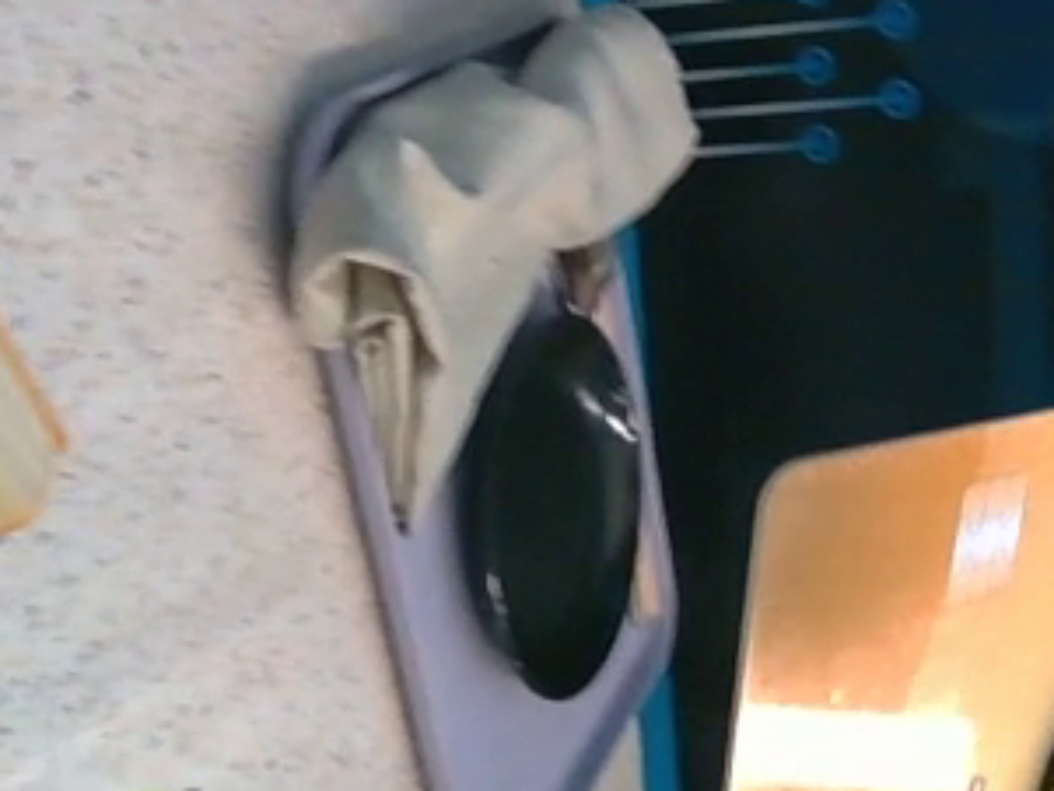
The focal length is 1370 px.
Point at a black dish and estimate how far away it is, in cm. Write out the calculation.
Location: (555, 453)
Endpoints: (551, 316), (551, 698)
Size in pixels = 698 - 316 = 382 px
True size ~ 14.6 cm
Distance from the camera = focal length * true size / size in pixels = 1370 * 14.6 / 382 = 52.4 cm
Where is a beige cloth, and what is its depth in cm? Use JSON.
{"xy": [484, 173], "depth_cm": 42.3}
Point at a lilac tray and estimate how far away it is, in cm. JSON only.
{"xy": [509, 754], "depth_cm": 51.4}
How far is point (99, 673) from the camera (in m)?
0.325
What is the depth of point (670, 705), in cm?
73.0
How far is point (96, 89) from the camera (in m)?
0.326
